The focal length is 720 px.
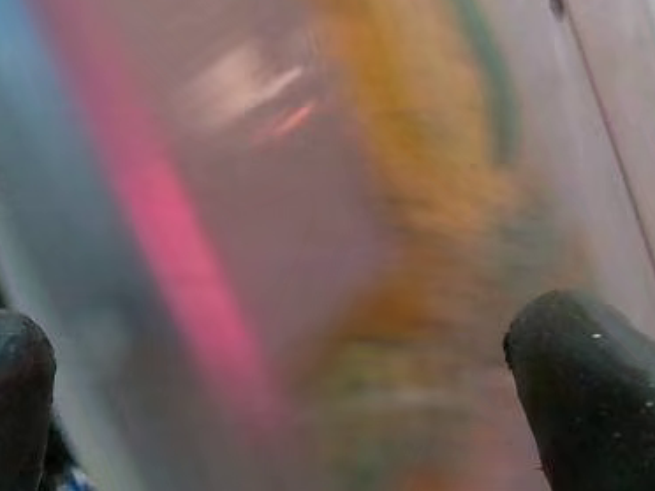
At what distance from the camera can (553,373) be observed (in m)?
0.090

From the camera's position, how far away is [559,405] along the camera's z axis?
0.089 metres

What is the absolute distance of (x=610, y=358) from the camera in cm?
8.2

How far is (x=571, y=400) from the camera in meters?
0.086

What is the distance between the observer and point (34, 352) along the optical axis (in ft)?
0.277

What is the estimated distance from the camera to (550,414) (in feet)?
0.297

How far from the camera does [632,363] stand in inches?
3.11
